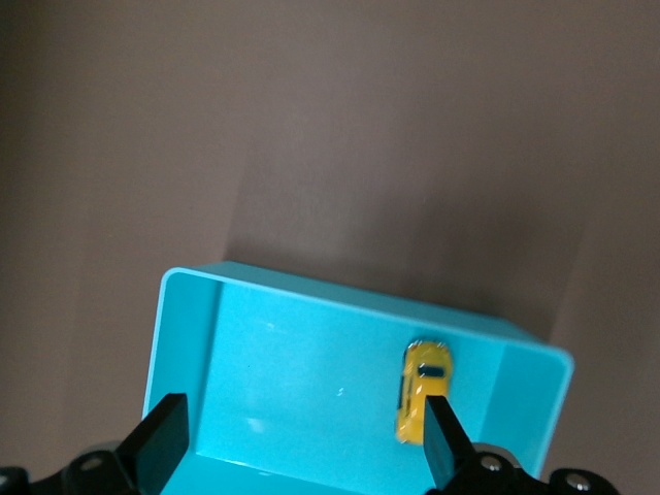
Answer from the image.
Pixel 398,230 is 0 mm above the table.
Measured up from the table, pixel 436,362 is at 27 mm.
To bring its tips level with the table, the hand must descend 239 mm.
